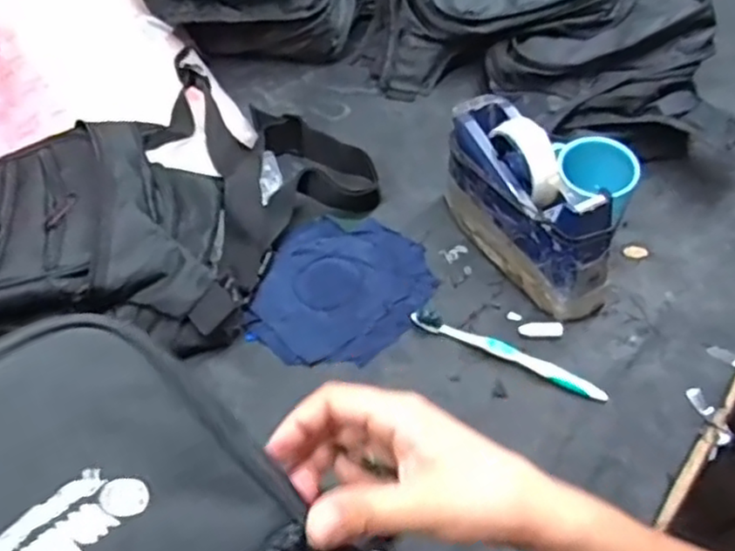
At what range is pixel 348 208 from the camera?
0.73 metres

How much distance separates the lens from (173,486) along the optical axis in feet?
0.90

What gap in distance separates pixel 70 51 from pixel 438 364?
59.2 cm

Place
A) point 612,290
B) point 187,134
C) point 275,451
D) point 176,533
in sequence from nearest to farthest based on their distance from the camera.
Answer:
point 176,533 → point 275,451 → point 612,290 → point 187,134

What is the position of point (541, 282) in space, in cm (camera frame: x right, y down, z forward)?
(15.8, 0.7, 61.2)

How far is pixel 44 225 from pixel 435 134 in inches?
16.88

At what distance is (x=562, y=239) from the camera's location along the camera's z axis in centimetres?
56.7

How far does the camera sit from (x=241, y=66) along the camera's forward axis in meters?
0.91

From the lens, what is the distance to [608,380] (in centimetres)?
56.5

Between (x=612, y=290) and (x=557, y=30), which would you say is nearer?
(x=612, y=290)

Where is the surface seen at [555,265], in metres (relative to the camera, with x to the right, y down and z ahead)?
(0.165, -0.008, 0.589)

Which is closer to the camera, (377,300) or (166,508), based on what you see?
(166,508)

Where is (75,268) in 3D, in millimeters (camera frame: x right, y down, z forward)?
(-236, -6, 576)

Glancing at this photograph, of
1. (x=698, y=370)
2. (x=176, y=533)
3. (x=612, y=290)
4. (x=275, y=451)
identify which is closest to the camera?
(x=176, y=533)

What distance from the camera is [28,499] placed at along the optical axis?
0.25 meters

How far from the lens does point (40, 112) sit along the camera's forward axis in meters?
0.79

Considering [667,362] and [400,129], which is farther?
[400,129]

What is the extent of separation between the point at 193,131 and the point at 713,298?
560 millimetres

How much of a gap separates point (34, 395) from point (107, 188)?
1.282 feet

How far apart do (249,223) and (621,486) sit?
0.39 m

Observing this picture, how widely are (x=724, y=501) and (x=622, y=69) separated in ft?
3.11

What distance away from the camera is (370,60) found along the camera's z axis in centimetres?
91.3

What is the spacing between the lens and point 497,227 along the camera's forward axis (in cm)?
63.9
